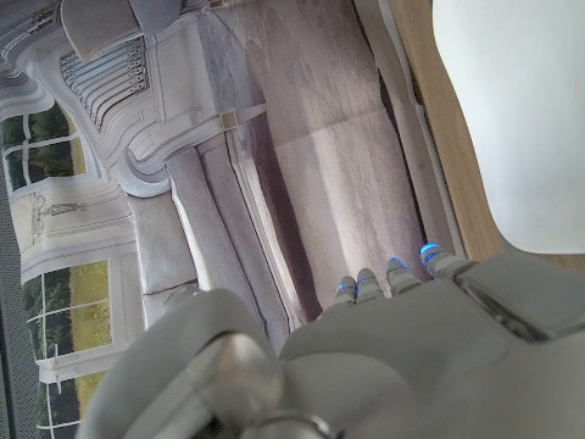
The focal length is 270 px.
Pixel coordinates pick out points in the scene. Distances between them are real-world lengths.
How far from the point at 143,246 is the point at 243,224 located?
27.6cm

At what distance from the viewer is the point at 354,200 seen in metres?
0.35

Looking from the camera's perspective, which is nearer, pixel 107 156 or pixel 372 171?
pixel 372 171

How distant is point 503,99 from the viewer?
16.9 centimetres

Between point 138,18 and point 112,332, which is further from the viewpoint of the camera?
point 112,332

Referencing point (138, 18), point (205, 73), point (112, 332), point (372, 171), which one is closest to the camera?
point (372, 171)

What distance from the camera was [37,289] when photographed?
1.949 ft

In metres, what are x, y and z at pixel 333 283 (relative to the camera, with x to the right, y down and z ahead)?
(0.059, 0.084, 0.379)

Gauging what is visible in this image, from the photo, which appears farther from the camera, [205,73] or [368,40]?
[205,73]

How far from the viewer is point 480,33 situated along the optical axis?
17.6 cm

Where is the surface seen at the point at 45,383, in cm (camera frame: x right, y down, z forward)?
(-46.9, 29.0, 55.3)

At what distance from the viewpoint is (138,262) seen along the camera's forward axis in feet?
1.93

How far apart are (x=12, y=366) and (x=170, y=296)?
1.15 m

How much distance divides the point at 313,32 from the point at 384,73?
0.12 metres

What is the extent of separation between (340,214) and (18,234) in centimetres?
73.6

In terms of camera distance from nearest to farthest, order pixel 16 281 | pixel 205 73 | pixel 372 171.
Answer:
pixel 372 171
pixel 205 73
pixel 16 281

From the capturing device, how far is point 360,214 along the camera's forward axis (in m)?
0.35

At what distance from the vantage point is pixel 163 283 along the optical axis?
55.1cm

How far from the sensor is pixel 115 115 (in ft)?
1.64

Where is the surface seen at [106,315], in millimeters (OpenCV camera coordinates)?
(-365, 176, 565)

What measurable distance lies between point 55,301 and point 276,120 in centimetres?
55.2

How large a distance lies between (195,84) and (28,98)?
54.1 centimetres

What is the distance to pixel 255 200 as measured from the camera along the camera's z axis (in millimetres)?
407
